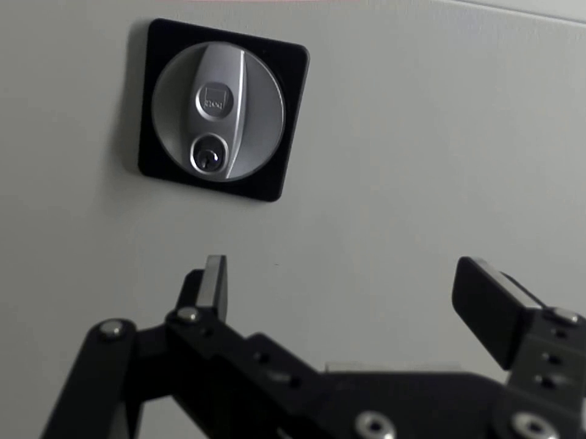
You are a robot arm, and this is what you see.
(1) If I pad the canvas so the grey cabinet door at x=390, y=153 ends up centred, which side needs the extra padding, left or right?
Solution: right
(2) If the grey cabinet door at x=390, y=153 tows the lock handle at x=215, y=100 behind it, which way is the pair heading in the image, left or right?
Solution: right
